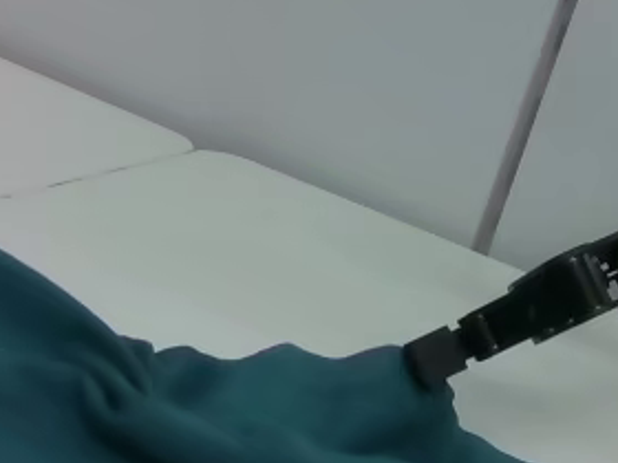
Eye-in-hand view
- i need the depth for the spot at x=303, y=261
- about 70.2 centimetres
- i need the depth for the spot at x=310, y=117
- about 84.9 centimetres
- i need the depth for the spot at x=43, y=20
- about 91.5 centimetres
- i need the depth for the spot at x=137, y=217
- about 69.5 centimetres
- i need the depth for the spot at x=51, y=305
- about 52.0 centimetres
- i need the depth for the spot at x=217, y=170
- about 81.5 centimetres
